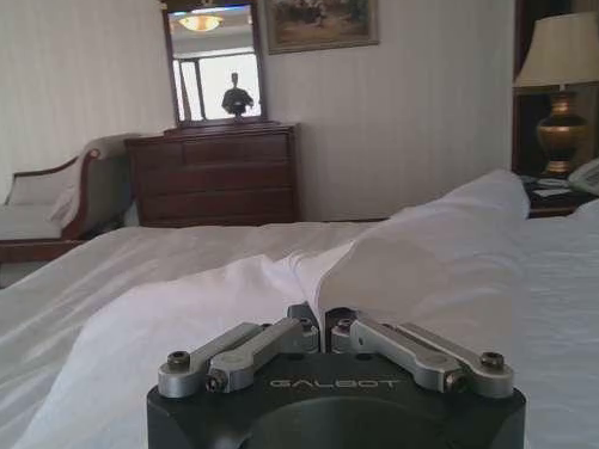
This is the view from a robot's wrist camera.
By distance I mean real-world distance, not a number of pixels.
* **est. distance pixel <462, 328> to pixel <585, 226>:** 1.16 m.
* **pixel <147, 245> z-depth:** 1.50 m.
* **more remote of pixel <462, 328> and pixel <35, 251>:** Pixel <35, 251>.
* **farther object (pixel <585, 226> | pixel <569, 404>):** Pixel <585, 226>.
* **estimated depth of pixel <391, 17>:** 3.28 m.
